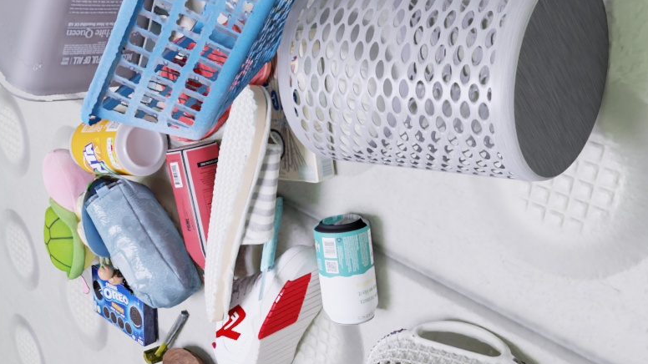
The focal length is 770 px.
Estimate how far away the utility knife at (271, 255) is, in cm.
79.6
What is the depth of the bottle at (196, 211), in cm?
91.3
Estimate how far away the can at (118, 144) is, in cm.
101.5
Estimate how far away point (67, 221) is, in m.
1.11
